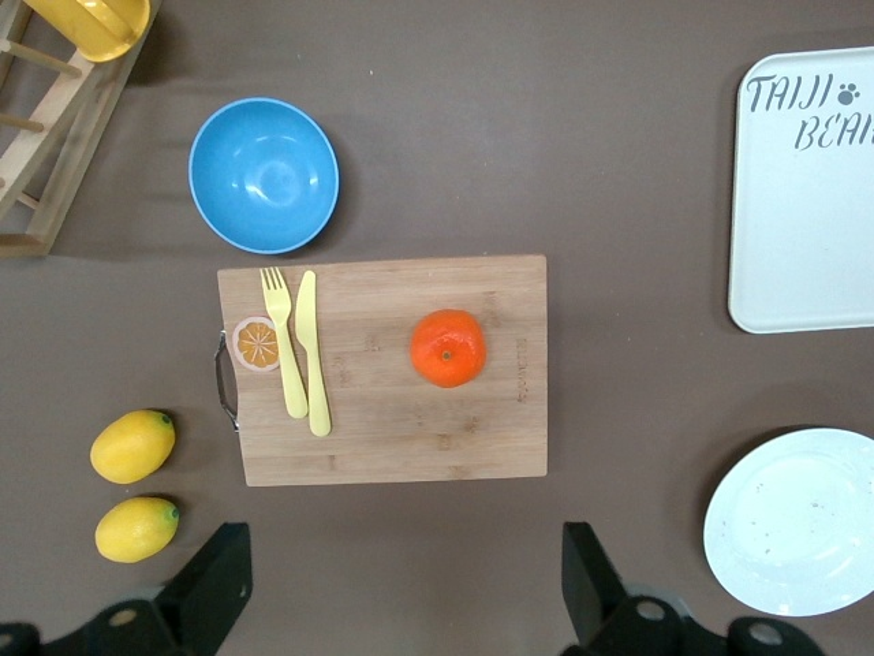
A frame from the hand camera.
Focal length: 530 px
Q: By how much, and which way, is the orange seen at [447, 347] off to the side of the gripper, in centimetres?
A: Right 1.5 centimetres
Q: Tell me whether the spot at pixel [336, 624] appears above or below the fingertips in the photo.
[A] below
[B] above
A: A
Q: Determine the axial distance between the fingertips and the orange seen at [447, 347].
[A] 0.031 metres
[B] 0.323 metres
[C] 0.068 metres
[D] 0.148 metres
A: B
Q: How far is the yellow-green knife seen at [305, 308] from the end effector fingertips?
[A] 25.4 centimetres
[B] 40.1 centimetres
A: B
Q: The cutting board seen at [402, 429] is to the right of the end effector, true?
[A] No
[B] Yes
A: A
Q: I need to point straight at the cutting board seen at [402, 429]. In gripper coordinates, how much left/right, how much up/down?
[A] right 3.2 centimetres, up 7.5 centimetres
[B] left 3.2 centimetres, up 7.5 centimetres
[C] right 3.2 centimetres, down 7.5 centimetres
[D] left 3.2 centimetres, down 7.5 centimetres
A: D
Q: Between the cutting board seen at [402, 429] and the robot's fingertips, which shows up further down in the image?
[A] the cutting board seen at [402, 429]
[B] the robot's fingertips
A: B
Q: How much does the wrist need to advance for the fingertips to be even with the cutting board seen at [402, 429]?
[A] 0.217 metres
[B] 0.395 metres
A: B
